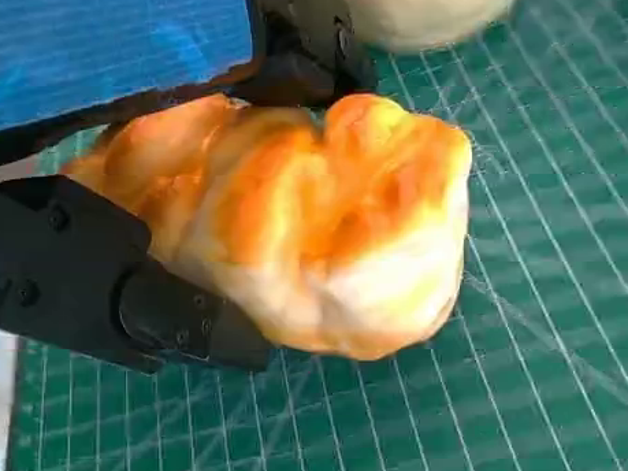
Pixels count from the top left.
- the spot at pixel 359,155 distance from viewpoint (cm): 12
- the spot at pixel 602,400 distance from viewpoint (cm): 13
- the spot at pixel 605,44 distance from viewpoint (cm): 17
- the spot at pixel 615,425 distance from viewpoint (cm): 12
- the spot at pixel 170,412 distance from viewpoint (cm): 15
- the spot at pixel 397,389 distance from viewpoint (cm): 14
